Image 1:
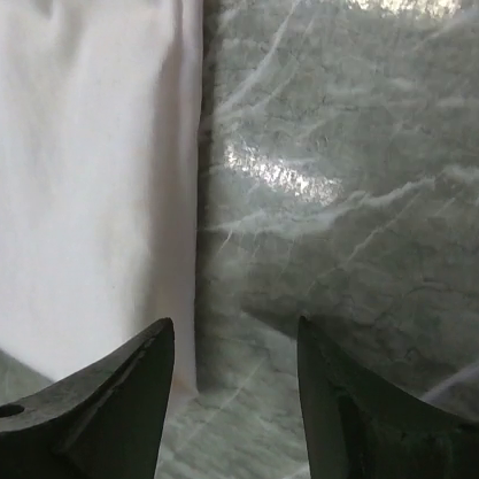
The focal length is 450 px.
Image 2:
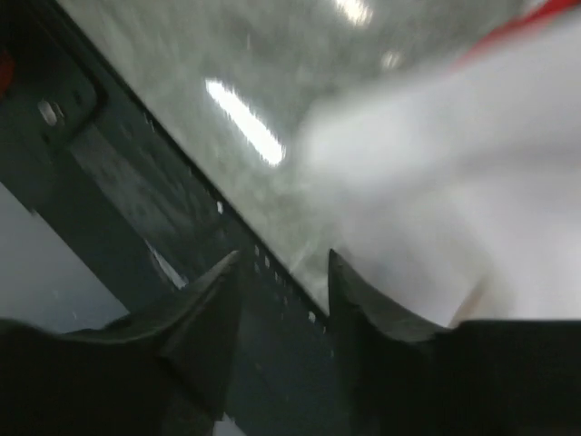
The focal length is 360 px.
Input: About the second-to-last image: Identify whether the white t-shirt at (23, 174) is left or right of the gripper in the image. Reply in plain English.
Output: Left.
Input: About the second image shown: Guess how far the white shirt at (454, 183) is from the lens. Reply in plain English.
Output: 9.0 inches or so.
